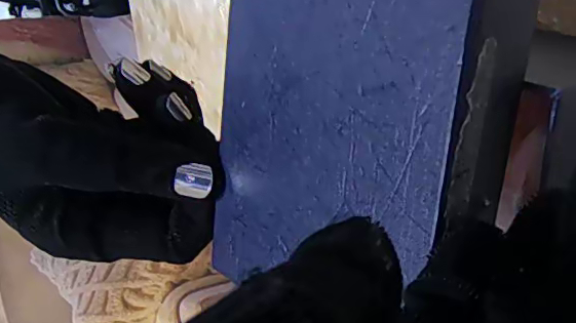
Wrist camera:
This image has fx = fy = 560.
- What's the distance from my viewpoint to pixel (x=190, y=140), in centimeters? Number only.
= 26.0
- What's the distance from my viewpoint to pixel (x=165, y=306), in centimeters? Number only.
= 54.1
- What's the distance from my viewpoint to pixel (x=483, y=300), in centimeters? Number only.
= 12.1
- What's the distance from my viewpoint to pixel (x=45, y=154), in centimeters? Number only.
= 24.5
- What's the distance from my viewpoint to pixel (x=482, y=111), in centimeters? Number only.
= 14.5
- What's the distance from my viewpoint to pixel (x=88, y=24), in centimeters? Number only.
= 114.3
